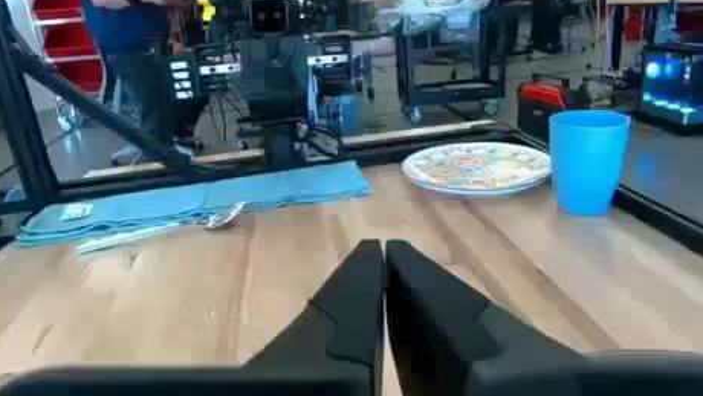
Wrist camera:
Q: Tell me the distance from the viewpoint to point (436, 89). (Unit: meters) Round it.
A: Close to 3.45 meters.
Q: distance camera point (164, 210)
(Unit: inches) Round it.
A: It's about 25 inches away.
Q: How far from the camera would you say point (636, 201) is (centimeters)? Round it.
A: Close to 55 centimeters.
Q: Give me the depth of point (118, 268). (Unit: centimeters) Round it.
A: Looks like 52 centimeters.
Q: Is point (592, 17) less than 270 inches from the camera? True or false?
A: true
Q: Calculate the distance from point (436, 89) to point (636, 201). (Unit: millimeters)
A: About 3010 millimeters.
